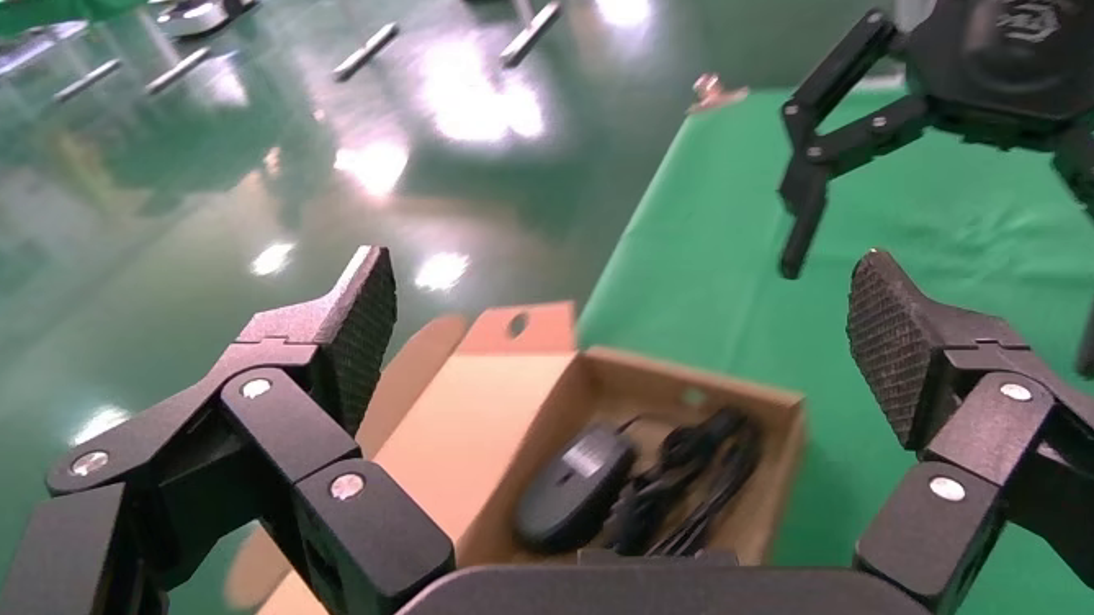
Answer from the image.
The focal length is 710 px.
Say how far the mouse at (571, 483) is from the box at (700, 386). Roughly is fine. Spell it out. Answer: Eleven centimetres
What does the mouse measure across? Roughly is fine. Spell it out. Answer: Six centimetres
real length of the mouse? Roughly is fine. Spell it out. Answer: Ten centimetres
